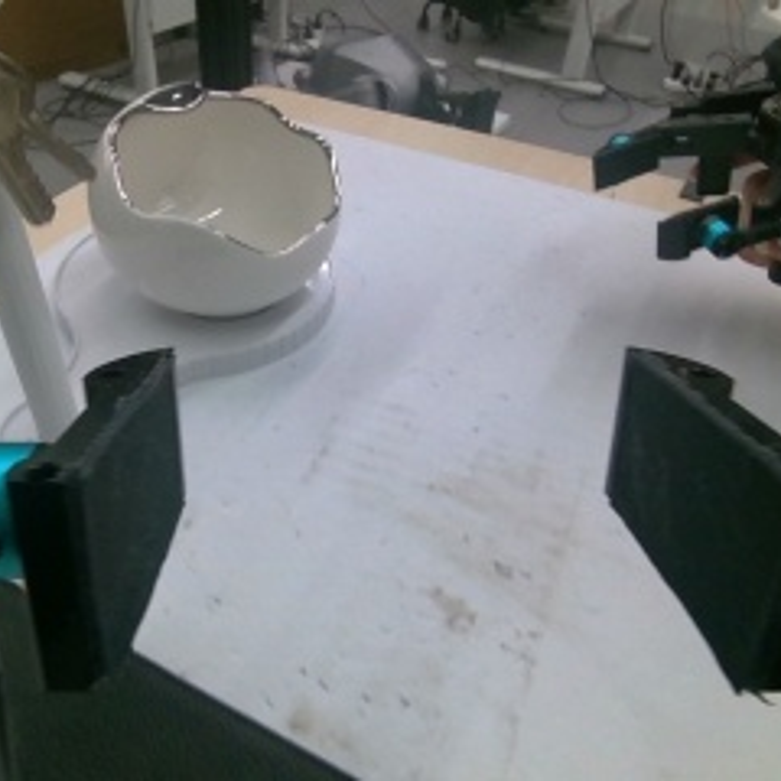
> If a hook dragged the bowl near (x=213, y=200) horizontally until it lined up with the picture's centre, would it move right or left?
right
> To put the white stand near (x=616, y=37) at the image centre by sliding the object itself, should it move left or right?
left
